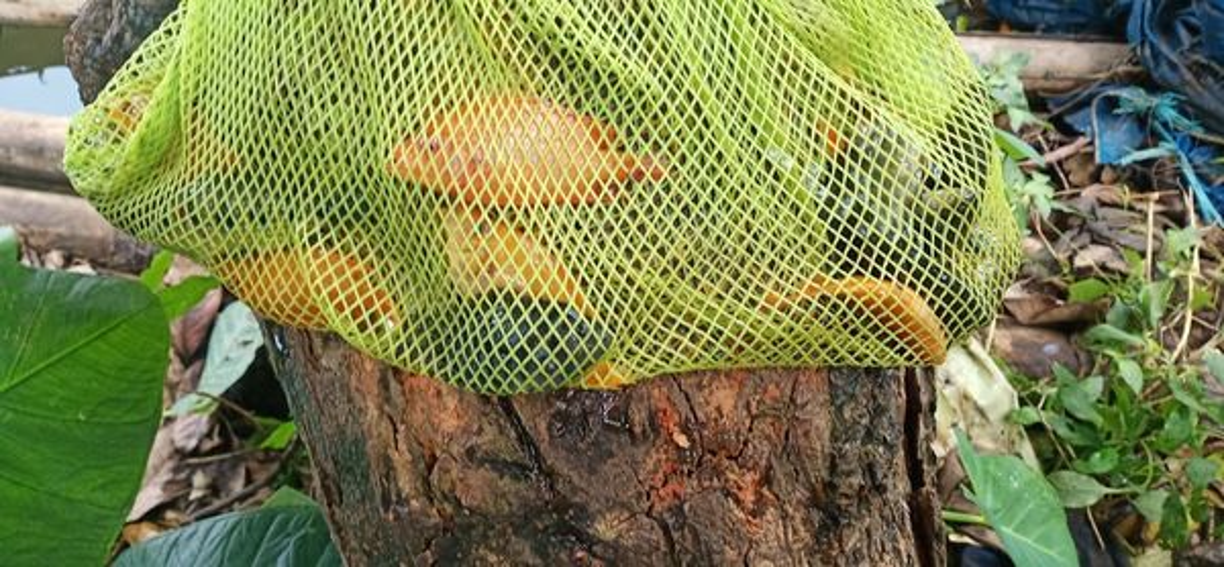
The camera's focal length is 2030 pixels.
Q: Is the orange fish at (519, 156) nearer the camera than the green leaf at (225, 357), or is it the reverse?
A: The orange fish.
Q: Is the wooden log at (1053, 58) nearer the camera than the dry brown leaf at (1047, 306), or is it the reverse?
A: The dry brown leaf.
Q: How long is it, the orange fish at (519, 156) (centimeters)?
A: 10.8 cm.
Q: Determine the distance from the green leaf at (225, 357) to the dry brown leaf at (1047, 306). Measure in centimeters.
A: 53.4 cm.
